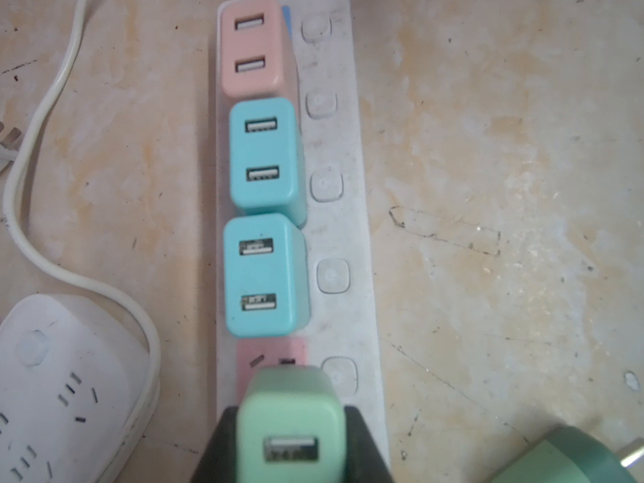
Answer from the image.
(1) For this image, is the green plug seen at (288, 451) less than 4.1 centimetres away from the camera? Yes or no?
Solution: No
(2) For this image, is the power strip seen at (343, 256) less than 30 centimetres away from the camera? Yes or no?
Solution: Yes
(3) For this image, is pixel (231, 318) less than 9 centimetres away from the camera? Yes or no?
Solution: No
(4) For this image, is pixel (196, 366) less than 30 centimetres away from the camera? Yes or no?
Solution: Yes
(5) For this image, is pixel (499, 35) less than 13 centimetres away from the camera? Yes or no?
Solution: No
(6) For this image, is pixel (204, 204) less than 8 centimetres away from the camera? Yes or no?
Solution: No
